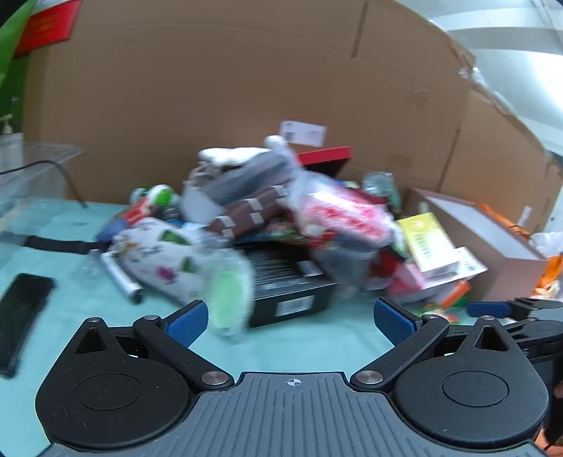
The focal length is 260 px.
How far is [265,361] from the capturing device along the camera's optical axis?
0.229 meters

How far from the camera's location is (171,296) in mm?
266

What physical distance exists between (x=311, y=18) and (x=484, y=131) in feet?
1.796

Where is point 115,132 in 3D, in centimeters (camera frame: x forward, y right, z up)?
(36.6, -31.6, 19.0)

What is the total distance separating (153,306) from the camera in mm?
252

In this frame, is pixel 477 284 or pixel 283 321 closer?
pixel 283 321

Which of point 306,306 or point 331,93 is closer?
point 306,306

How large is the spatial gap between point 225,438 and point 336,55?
0.517 meters

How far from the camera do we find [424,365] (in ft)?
0.202

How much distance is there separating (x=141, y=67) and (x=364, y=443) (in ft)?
1.689

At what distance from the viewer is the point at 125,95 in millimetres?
340

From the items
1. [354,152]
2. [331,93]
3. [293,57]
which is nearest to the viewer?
[293,57]

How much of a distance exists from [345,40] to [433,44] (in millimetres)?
223

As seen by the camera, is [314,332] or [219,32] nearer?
[314,332]

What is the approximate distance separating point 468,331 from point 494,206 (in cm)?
86.8

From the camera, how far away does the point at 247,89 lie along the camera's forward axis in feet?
1.288

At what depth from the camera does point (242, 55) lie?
358 mm

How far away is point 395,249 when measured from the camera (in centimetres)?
30.8

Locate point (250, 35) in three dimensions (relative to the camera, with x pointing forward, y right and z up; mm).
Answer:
(342, -70, 342)

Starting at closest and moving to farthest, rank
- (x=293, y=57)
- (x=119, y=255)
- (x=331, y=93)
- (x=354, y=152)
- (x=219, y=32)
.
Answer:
1. (x=119, y=255)
2. (x=219, y=32)
3. (x=293, y=57)
4. (x=331, y=93)
5. (x=354, y=152)

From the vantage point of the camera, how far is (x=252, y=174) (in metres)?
0.341

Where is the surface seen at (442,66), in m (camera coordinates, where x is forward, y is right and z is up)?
(0.428, 0.341, 0.391)

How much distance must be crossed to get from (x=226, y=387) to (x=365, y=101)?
517 millimetres
